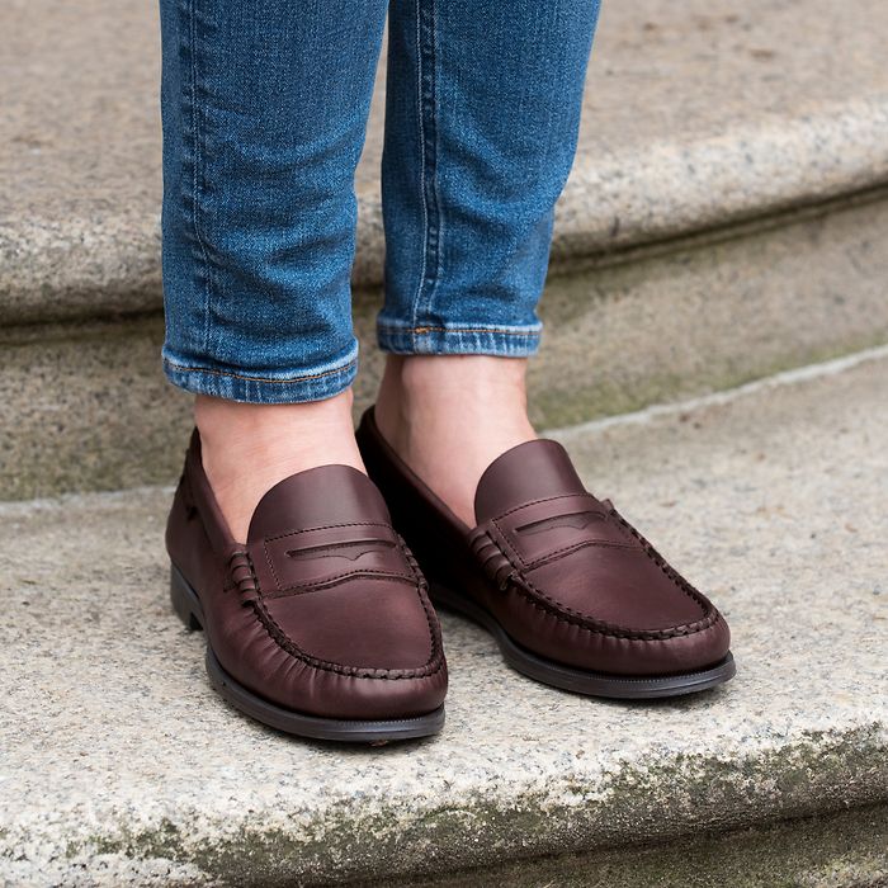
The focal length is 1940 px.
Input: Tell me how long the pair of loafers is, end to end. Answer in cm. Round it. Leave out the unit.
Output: 29
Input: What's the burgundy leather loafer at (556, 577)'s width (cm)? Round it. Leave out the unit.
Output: 10
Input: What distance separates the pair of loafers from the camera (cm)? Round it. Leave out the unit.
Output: 109
